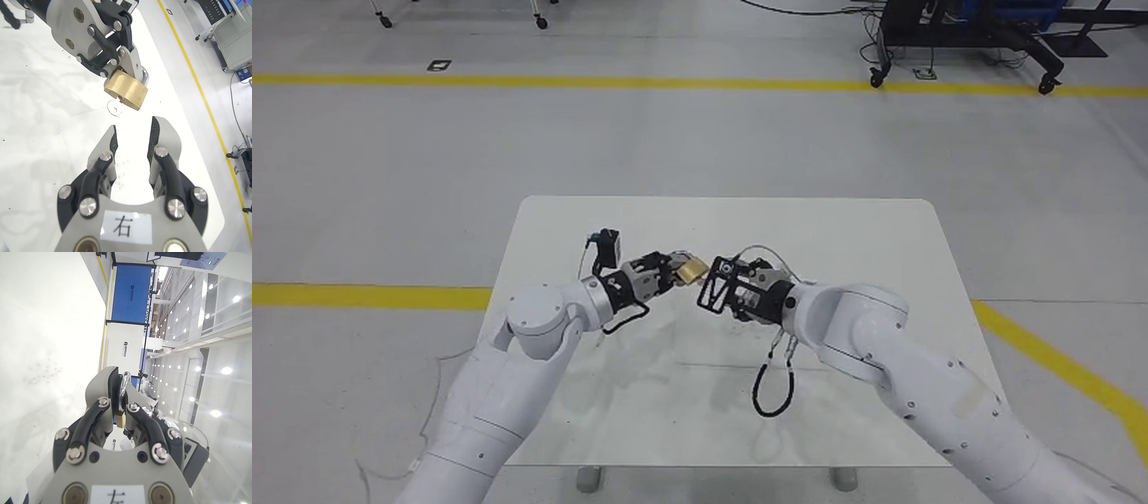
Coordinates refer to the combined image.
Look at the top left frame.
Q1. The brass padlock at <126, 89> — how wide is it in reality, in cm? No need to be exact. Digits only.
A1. 3

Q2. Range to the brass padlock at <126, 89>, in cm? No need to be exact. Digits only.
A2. 13

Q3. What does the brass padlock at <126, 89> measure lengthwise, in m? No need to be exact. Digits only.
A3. 0.05

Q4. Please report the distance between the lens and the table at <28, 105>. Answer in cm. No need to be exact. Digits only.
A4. 25

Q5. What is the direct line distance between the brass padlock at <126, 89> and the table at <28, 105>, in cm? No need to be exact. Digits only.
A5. 25

